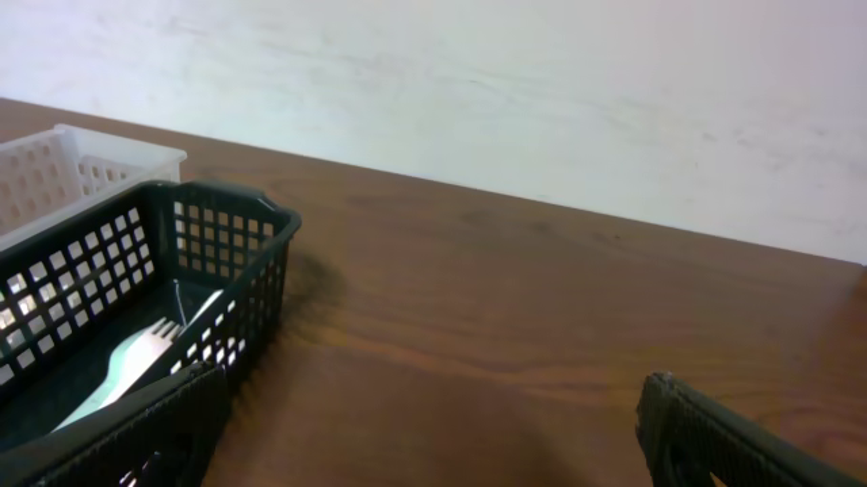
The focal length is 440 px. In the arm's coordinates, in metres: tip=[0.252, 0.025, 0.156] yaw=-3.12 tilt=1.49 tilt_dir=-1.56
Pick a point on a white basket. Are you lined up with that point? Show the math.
White basket: pixel (68, 167)
Going straight down, the gripper lands: below the image
Error right in the image ≈ -0.306 m
Error up in the image ≈ 0.292 m
Image right, in the arm's axes = (cos(yaw), sin(yaw)) = (cos(-3.12), sin(-3.12)) = (-1.000, -0.022)
Image up, in the arm's axes = (-sin(yaw), cos(yaw)) = (0.022, -1.000)
Move = error right × image right + error up × image up = -0.306 × (-1.000, -0.022) + 0.292 × (0.022, -1.000) = (0.312, -0.285) m
Goal = tip + move = (0.252, 0.025) + (0.312, -0.285) = (0.564, -0.260) m
Length of the move = √(0.312² + (-0.285)²) = 0.423 m
Lined up (within 0.02 m)? 0.423 ≥ 0.02, so no
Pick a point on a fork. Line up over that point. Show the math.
Fork: pixel (145, 344)
Going straight down, the gripper lands: below the image
Error right in the image ≈ -0.172 m
Error up in the image ≈ 0.147 m
Image right, in the arm's axes = (cos(yaw), sin(yaw)) = (cos(-3.12), sin(-3.12)) = (-1.000, -0.022)
Image up, in the arm's axes = (-sin(yaw), cos(yaw)) = (0.022, -1.000)
Move = error right × image right + error up × image up = -0.172 × (-1.000, -0.022) + 0.147 × (0.022, -1.000) = (0.175, -0.143) m
Goal = tip + move = (0.252, 0.025) + (0.175, -0.143) = (0.427, -0.118) m
Length of the move = √(0.175² + (-0.143)²) = 0.226 m
Already lined up (within 0.02 m)? 0.226 ≥ 0.02, so no
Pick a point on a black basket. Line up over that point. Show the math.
Black basket: pixel (130, 264)
Going straight down, the gripper lands: below the image
Error right in the image ≈ -0.215 m
Error up in the image ≈ 0.211 m
Image right, in the arm's axes = (cos(yaw), sin(yaw)) = (cos(-3.12), sin(-3.12)) = (-1.000, -0.022)
Image up, in the arm's axes = (-sin(yaw), cos(yaw)) = (0.022, -1.000)
Move = error right × image right + error up × image up = -0.215 × (-1.000, -0.022) + 0.211 × (0.022, -1.000) = (0.220, -0.206) m
Goal = tip + move = (0.252, 0.025) + (0.220, -0.206) = (0.472, -0.181) m
Length of the move = √(0.220² + (-0.206)²) = 0.301 m
Already lined up (within 0.02 m)? 0.301 ≥ 0.02, so no
